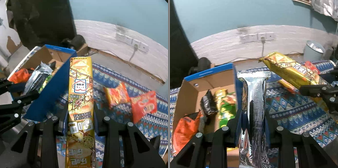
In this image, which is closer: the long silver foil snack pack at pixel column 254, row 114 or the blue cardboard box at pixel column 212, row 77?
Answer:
long silver foil snack pack
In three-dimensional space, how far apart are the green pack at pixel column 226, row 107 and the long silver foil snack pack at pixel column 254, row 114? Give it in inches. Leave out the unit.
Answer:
5.7
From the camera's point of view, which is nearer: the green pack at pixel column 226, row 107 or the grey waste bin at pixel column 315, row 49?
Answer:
green pack
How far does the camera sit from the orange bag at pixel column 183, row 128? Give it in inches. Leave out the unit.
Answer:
5.8
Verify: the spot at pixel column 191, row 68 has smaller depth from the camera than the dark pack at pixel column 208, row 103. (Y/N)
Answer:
N
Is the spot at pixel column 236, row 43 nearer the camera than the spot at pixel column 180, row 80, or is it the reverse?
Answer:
spot at pixel column 180, row 80
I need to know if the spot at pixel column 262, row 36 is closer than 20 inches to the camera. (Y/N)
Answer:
N
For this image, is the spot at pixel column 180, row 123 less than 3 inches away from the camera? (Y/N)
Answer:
N
